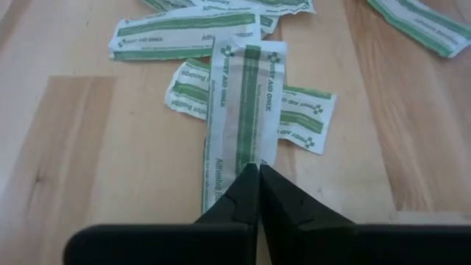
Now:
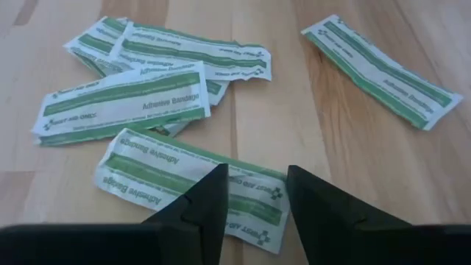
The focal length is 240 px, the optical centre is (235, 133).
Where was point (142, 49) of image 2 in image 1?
out of view
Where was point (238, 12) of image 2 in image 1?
out of view
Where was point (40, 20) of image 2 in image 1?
out of view
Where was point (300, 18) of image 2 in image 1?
out of view
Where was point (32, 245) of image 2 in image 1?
on the gripper
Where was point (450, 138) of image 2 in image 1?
out of view
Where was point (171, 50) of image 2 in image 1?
out of view
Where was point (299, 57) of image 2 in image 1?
out of view
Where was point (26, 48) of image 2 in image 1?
out of view
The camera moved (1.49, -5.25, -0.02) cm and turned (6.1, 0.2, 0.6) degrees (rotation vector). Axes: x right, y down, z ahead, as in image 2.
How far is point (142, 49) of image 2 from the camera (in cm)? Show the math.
Same point in image 1: out of view, so can't triangulate
Estimated depth ≈ 13.1 cm
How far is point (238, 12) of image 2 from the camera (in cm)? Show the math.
Same point in image 1: out of view, so can't triangulate
Estimated depth ≈ 16.0 cm
